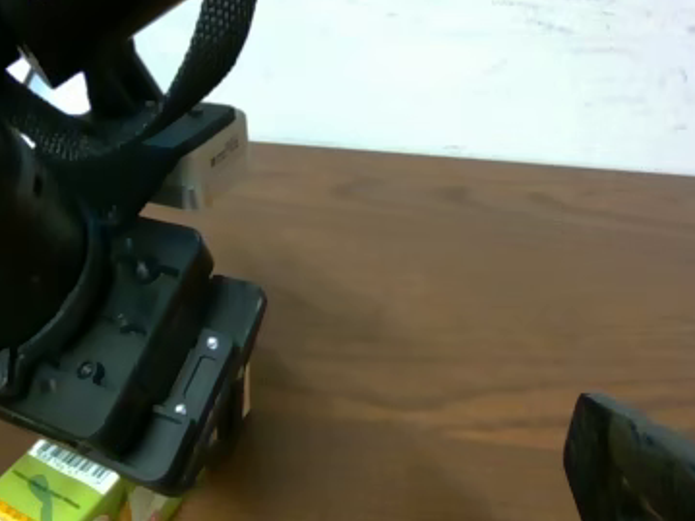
pixel (78,407) depth - 151 mm
farther target (pixel (279,334), pixel (647,225)) - pixel (647,225)
additional distance pixel (335,229) beyond pixel (506,388) - 119 mm
excess range of pixel (273,349) relative to pixel (10,26) - 255 mm
line length pixel (506,388) to pixel (647,225) - 242 mm
pixel (273,349) ↔ pixel (335,229) distance - 142 mm
